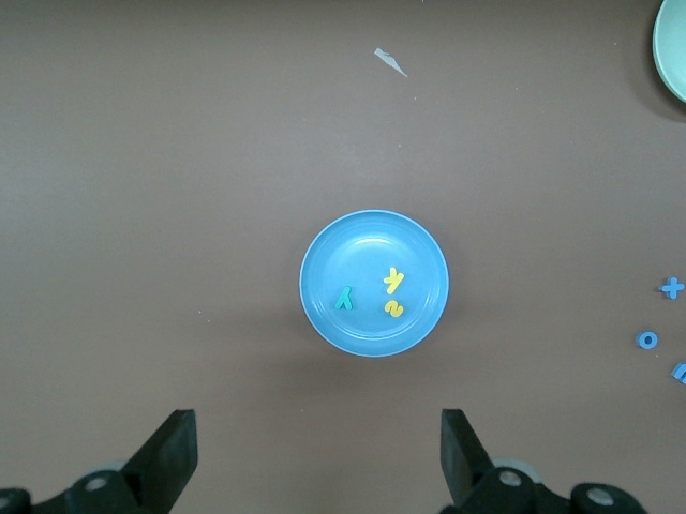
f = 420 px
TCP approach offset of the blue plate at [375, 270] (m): 0.405
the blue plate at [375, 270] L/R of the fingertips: right
